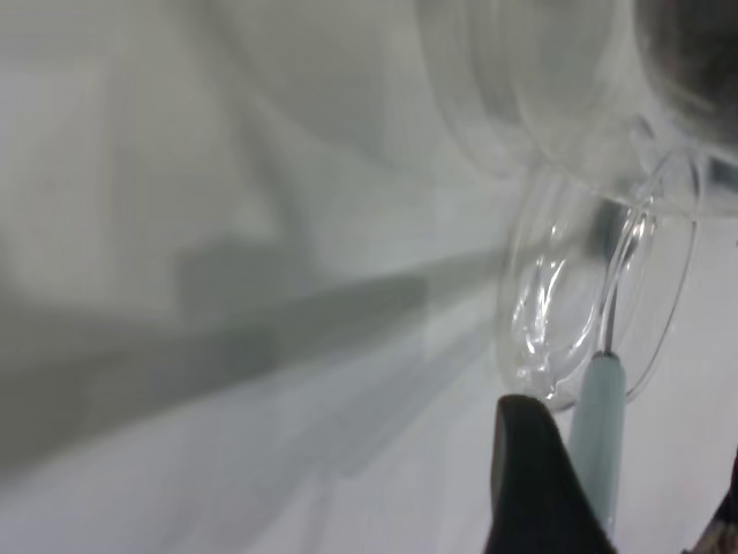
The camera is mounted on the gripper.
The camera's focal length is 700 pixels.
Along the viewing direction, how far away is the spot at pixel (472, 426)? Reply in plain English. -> I'd estimate 20.7 cm.
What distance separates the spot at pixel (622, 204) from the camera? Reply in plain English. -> Somewhere near 24.9 cm.
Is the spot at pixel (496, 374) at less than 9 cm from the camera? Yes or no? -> no
